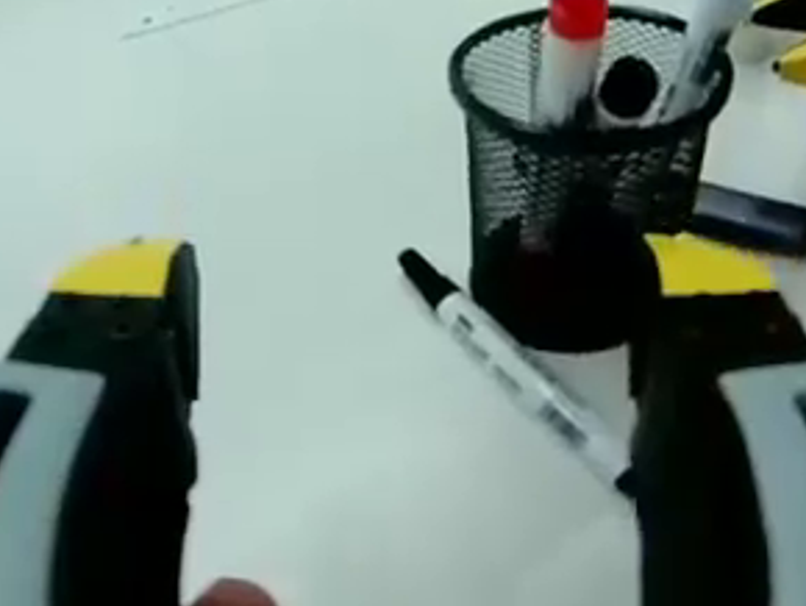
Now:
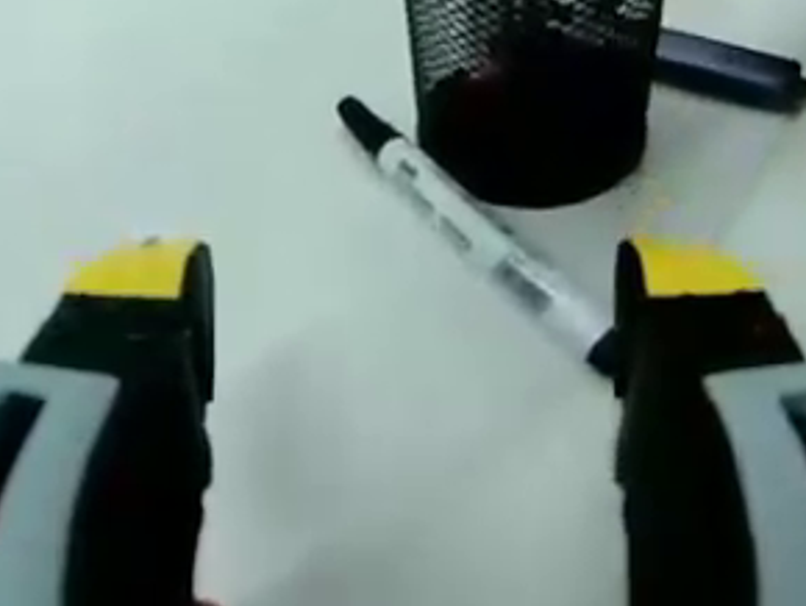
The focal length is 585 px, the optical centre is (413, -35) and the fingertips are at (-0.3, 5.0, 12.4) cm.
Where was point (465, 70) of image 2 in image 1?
[517, 228]
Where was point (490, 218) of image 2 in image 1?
[536, 366]
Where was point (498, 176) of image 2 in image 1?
[544, 330]
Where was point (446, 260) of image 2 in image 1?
[497, 400]
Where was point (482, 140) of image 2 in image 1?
[530, 297]
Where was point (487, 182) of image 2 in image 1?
[533, 333]
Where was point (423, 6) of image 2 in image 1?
[487, 192]
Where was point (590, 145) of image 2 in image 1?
[624, 304]
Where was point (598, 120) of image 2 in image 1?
[634, 284]
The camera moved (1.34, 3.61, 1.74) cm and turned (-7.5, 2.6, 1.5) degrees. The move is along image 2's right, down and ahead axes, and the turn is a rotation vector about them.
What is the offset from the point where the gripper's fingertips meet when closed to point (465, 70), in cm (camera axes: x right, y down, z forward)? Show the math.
Match in image 1: (517, 228)
Lens distortion: too large to triangulate
Estimated depth ≈ 15.2 cm
Right of the camera = (x - centre x) · depth / focal length = (465 - 413) · 15.2 / 585 = 1.4 cm
Down from the camera = (y - centre y) · depth / focal length = (70 - (-35)) · 15.2 / 585 = 2.7 cm
Offset = (right, down, depth) - fingertips = (1.4, 2.7, 15.2) - (-0.3, 5.0, 12.4) = (1.7, -2.3, 2.8) cm
Between the fingers? no
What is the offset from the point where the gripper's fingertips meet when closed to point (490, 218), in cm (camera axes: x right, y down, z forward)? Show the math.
Match in image 1: (536, 366)
Lens distortion: too large to triangulate
Estimated depth ≈ 15.2 cm
Right of the camera ≈ 2.2 cm
Down from the camera ≈ 7.1 cm
Offset = (right, down, depth) - fingertips = (2.2, 7.1, 15.2) - (-0.3, 5.0, 12.4) = (2.5, 2.1, 2.8) cm
Between the fingers? no
